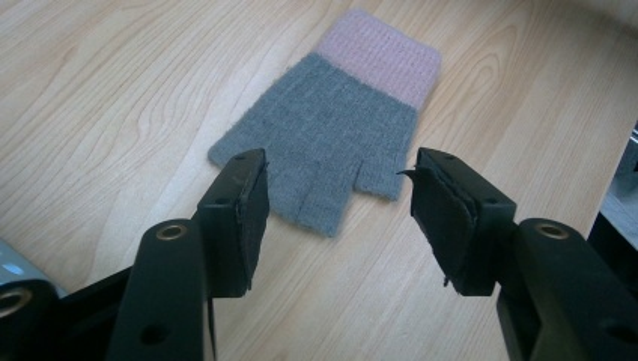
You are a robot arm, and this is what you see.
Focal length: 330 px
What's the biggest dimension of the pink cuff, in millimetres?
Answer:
I'd say 86 mm.
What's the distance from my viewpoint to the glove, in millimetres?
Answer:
Its depth is about 214 mm.
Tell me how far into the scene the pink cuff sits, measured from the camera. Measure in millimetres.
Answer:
It's 238 mm away.
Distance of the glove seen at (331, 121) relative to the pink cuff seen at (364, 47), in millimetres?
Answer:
About 69 mm.
